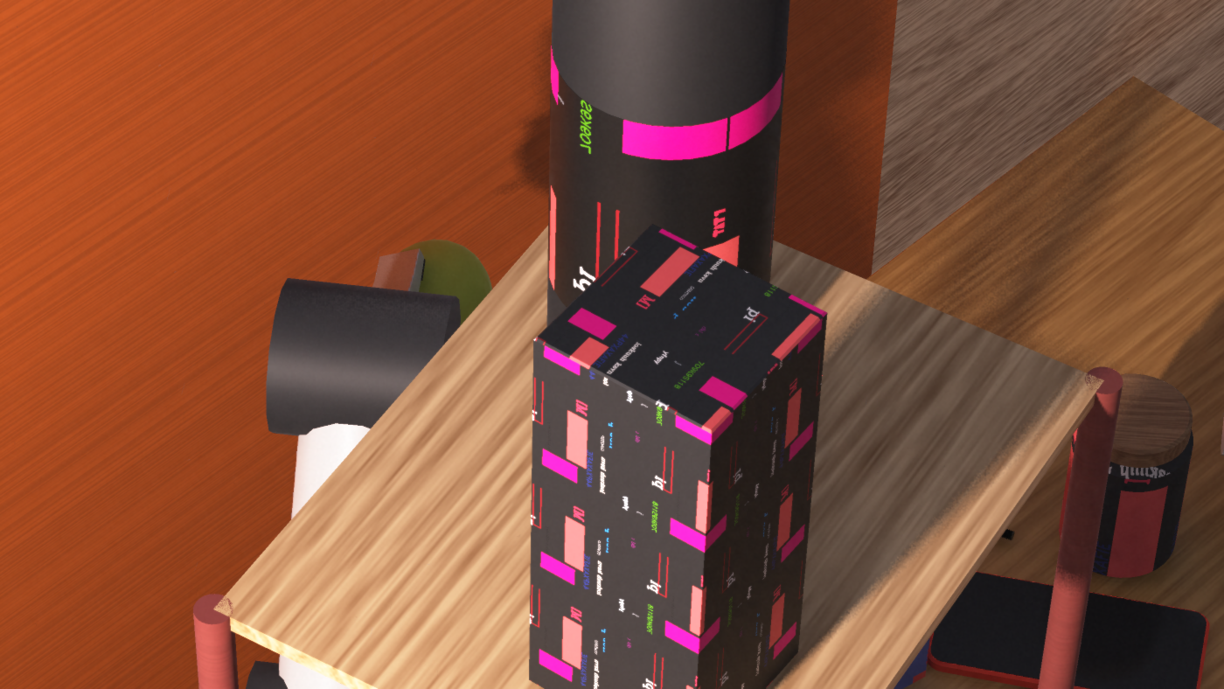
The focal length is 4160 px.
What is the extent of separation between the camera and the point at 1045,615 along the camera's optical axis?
7.754ft

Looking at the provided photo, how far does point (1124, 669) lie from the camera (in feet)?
7.669

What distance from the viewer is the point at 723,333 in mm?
1414

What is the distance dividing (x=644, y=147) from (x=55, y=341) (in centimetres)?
85.4

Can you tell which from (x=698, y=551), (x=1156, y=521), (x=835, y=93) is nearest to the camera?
(x=698, y=551)

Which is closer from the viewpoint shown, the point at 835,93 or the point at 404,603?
the point at 404,603

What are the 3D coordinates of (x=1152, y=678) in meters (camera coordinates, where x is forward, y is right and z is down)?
(2.334, 0.304, 0.187)

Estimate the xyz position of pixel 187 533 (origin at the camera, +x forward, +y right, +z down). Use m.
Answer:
(2.529, -0.258, 0.115)

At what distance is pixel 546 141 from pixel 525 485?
3.310 ft

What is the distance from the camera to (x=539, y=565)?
4.890ft

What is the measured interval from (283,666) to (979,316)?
2.051 ft

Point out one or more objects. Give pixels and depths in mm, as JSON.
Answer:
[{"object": "box", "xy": [672, 475], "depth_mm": 1409}, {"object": "phone", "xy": [1111, 644], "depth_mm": 2350}]

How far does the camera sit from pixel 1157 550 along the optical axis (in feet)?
7.807

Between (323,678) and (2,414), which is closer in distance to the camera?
(323,678)

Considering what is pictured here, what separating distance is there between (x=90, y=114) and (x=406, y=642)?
750 mm

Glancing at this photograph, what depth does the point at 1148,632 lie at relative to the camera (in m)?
2.357

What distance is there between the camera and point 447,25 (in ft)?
8.035

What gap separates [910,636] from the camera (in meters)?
1.561
